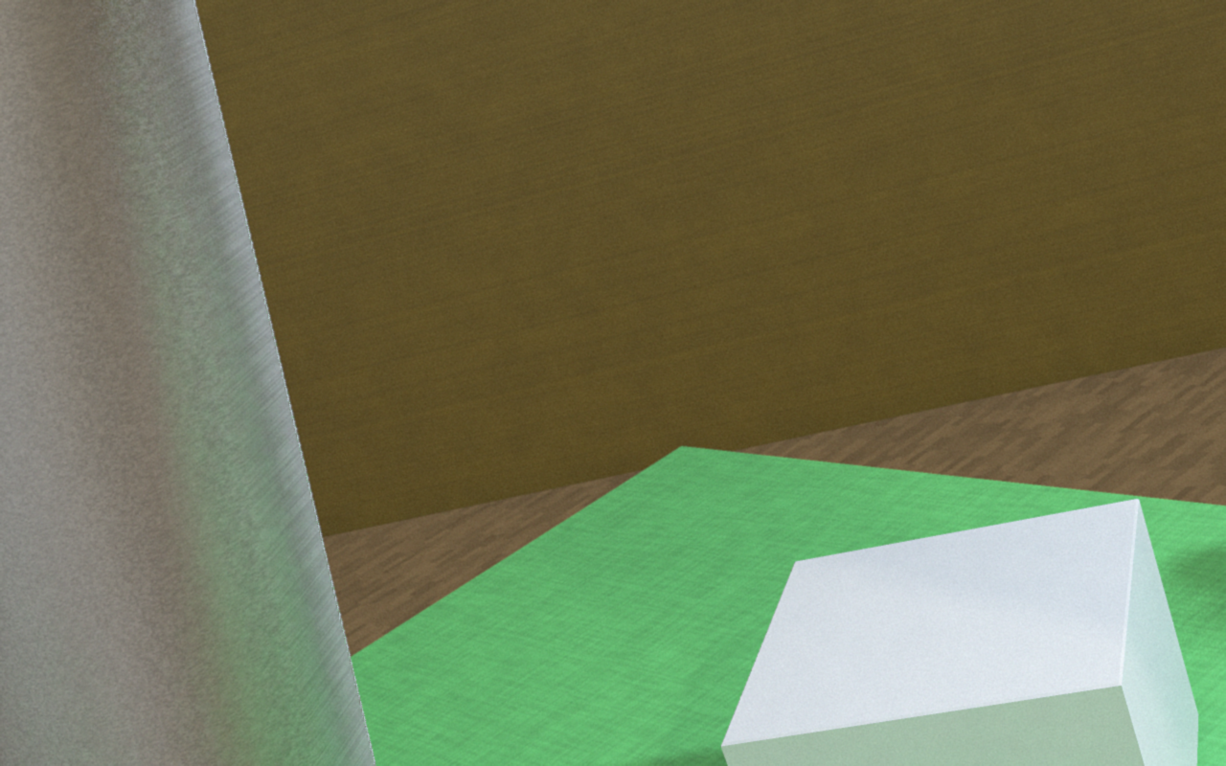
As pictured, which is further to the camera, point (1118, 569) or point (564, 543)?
point (564, 543)

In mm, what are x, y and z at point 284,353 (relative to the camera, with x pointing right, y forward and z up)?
(-606, 3889, 54)

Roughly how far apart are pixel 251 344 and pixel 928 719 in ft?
1.401

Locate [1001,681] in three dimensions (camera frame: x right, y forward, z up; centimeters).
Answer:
(12.7, 68.9, -9.8)

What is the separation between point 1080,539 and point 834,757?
0.134 meters

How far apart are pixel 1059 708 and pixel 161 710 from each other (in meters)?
0.432

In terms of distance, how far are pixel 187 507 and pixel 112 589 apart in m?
0.015

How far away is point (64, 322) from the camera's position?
0.278 meters

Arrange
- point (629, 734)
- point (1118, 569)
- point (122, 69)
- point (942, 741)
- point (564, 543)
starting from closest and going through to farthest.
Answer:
point (122, 69)
point (942, 741)
point (1118, 569)
point (629, 734)
point (564, 543)

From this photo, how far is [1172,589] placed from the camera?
0.911 m

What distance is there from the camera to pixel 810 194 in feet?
11.519

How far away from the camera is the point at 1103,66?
330.6 centimetres

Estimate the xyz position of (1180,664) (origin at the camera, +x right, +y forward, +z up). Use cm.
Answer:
(21.4, 79.4, -10.6)

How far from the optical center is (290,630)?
311mm

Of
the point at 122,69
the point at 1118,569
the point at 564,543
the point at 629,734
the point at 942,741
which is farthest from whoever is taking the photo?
the point at 564,543

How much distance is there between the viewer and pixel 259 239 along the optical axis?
3810mm

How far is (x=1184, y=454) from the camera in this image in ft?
10.193

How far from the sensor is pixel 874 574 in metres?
0.796

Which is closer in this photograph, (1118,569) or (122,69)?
(122,69)

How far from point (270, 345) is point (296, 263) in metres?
3.543

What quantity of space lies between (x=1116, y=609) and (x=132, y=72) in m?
0.501

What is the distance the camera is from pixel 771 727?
711mm

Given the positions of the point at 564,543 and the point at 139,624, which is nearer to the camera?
the point at 139,624
